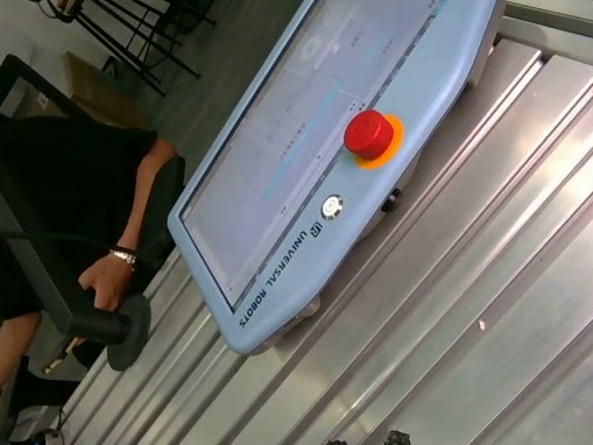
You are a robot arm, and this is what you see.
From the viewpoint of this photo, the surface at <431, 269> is 205 millimetres away.
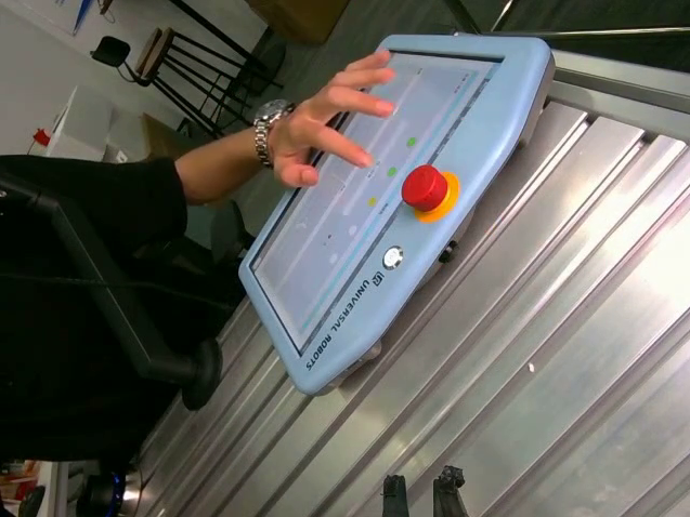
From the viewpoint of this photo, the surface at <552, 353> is 186 millimetres away.
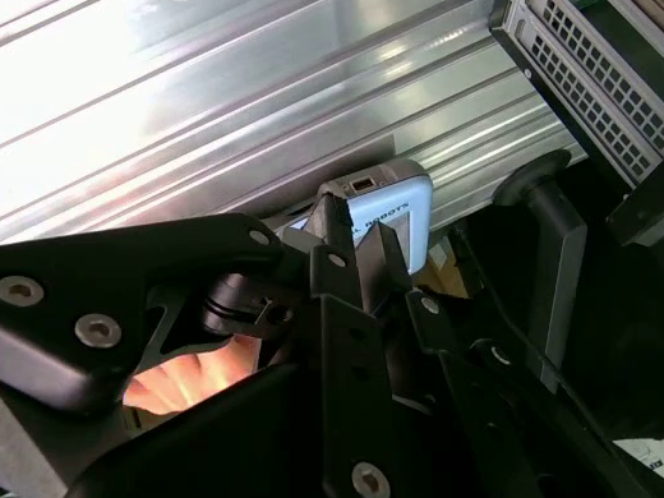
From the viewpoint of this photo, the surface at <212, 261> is 104 millimetres away.
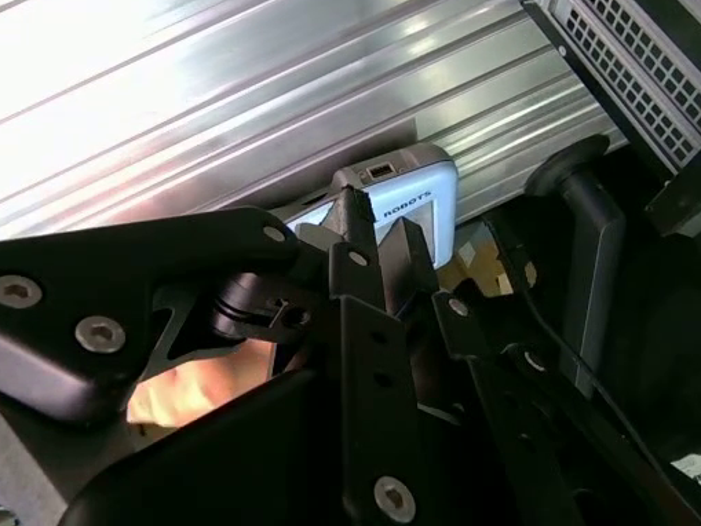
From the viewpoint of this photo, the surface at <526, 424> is 92 millimetres away.
